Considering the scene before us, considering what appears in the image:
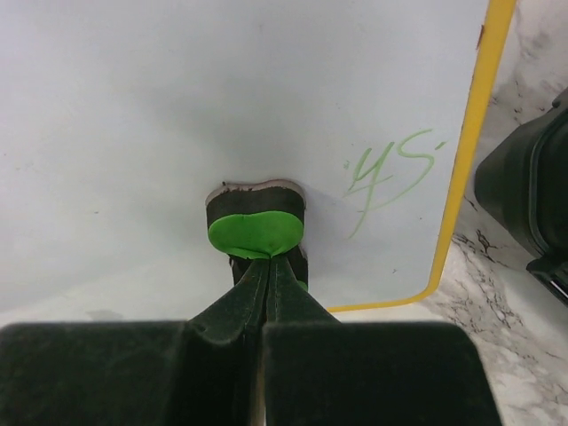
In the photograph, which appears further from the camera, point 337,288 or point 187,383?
point 337,288

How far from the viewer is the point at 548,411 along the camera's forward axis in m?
0.239

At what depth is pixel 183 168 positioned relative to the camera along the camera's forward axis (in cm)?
13.5

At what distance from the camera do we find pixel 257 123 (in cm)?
12.3

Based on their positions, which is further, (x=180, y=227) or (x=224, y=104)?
(x=180, y=227)

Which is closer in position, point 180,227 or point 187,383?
point 187,383

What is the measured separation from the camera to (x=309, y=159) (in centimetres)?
13.5

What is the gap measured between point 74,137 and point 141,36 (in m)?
0.047

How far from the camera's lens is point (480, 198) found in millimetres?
221

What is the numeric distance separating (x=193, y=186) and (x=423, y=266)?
0.134 m

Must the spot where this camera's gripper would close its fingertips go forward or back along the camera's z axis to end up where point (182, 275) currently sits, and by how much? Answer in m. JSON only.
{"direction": "forward", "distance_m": 0.040}

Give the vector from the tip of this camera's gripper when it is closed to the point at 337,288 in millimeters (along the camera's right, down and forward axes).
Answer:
(37, 25, 60)

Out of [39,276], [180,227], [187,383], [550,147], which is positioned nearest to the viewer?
[187,383]

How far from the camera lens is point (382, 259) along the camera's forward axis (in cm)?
18.9

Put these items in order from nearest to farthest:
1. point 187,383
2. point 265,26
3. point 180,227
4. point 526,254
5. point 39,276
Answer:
1. point 187,383
2. point 265,26
3. point 180,227
4. point 39,276
5. point 526,254

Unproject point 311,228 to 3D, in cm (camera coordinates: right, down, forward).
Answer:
(1.2, 0.6, 16.4)

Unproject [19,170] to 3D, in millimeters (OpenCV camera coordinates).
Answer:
(-101, -17, 131)

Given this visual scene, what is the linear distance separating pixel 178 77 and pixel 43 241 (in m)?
0.112

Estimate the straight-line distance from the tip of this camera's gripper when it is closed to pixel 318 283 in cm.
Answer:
6.2

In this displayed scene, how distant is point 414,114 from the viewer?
0.120 metres

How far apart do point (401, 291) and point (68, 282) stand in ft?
0.637

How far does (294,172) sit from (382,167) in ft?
0.115

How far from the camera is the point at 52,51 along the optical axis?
101 mm

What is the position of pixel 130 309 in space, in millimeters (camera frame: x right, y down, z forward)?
(-95, 57, 209)

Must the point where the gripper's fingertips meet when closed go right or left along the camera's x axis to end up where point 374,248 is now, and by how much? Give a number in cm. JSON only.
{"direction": "right", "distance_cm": 5.1}

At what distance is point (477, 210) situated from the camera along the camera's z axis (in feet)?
0.766

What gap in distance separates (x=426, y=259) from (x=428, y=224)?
0.105ft
